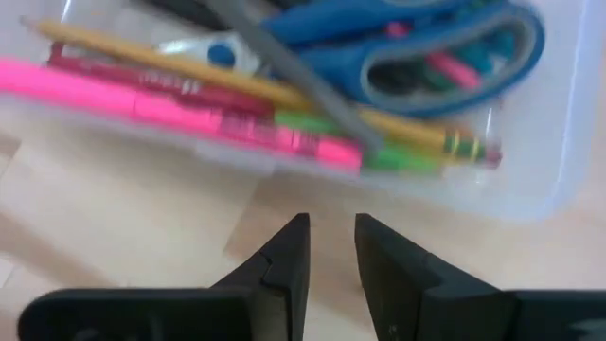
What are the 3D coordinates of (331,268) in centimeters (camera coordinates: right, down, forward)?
(1.2, 4.1, 13.1)

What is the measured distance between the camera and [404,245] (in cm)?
8.0

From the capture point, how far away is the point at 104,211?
132 mm

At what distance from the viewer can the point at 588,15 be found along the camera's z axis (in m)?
0.142

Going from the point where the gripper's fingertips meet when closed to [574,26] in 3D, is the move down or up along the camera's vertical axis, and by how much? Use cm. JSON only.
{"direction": "up", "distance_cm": 8.6}

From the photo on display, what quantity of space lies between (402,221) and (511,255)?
50 mm

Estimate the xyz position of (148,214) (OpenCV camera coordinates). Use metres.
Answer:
(-0.066, 0.018, 0.132)

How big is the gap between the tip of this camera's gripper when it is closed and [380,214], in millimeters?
33

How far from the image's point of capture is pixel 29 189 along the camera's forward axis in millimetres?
132

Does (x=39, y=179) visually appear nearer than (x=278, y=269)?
No

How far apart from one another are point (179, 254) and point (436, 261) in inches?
4.07

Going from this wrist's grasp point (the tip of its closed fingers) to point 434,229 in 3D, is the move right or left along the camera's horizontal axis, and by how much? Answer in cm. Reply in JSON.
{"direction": "right", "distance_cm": 4.6}

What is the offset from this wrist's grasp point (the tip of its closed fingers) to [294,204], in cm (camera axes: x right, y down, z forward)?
(-1.4, -0.5, 2.4)

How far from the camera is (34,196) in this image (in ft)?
0.433

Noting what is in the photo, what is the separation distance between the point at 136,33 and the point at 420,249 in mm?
146

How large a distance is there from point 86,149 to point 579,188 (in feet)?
0.712

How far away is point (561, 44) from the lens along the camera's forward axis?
0.461 feet

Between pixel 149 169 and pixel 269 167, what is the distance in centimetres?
5.2

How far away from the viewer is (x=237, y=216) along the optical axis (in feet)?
0.433

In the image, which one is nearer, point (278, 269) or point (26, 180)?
point (278, 269)

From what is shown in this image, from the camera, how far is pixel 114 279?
0.424 ft

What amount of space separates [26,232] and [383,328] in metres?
0.148

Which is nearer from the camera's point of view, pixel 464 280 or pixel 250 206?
pixel 464 280

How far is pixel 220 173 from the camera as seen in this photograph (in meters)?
0.134

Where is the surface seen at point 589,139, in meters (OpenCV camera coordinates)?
(0.128, -0.015, 0.137)
